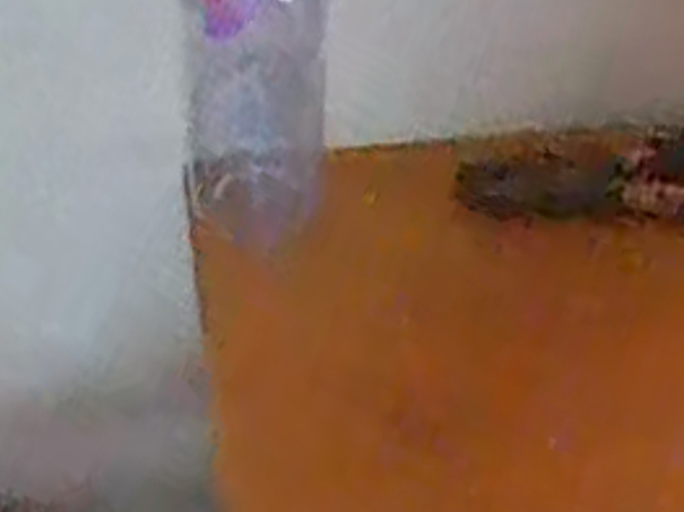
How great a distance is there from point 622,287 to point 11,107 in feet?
1.016

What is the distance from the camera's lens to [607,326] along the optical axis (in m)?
0.767

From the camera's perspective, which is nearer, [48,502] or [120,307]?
[120,307]

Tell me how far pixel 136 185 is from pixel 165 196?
0.59 inches

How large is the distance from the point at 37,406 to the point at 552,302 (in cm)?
29.0

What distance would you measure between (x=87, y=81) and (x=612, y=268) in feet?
0.895

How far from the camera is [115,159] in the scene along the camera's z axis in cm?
69.6

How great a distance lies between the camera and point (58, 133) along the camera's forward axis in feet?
2.243

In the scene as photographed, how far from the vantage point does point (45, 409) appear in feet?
2.740

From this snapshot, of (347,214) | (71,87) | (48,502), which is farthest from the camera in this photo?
(48,502)

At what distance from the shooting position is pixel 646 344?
76.8 centimetres

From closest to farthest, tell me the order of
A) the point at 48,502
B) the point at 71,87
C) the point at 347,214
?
the point at 71,87 → the point at 347,214 → the point at 48,502

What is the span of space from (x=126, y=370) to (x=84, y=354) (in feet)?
0.084

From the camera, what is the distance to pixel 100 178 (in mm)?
706

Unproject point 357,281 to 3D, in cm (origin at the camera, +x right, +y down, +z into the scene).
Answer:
(0.8, 1.3, 75.4)

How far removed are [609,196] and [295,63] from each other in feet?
0.536

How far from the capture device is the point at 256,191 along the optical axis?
0.717 meters

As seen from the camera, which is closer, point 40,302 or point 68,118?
point 68,118

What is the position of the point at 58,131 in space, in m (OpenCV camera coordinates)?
(-0.130, -0.057, 0.682)

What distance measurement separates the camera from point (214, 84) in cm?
67.7

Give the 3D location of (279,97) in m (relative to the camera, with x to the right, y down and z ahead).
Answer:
(-0.029, -0.073, 0.692)

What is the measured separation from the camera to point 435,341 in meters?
0.767
